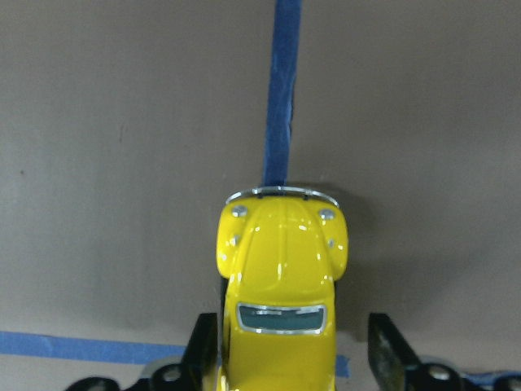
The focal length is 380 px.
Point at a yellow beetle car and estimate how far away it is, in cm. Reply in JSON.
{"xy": [282, 234], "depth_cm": 12.9}
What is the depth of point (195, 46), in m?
0.150
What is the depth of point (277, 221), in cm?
13.0
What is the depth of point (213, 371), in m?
0.140
